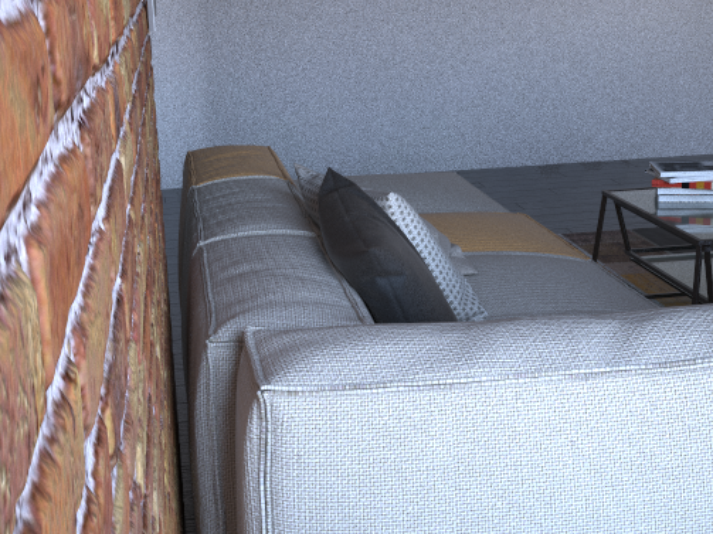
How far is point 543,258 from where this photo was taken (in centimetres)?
329

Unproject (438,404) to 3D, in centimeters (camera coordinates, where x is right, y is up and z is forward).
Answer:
(11, -18, 168)

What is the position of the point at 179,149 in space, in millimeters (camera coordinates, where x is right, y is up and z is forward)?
(-953, 633, 6715)

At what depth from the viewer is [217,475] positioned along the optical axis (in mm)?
1970

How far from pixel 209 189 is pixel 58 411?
2.76 metres

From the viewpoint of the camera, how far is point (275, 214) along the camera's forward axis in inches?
108

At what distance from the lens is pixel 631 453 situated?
1.71 m

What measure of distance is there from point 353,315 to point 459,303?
66 cm

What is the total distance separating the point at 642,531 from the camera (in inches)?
67.5

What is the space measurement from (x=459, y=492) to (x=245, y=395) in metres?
0.32

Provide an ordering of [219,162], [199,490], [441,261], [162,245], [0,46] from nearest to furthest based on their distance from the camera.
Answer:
[0,46]
[199,490]
[162,245]
[441,261]
[219,162]

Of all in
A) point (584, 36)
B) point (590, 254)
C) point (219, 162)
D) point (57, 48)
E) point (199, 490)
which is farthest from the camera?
point (584, 36)

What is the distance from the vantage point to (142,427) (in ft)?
3.16

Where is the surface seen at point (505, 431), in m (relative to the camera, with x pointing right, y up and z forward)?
(0.20, -0.22, 1.69)

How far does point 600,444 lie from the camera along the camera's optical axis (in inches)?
67.1

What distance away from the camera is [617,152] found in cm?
708

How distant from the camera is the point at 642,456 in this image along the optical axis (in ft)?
5.61

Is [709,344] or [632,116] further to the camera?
[632,116]

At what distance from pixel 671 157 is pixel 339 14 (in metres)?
2.04

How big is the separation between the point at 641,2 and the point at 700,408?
5.54m

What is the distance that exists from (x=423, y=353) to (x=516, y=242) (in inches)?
70.8

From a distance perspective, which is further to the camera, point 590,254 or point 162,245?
point 590,254

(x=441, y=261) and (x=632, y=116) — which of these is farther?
(x=632, y=116)
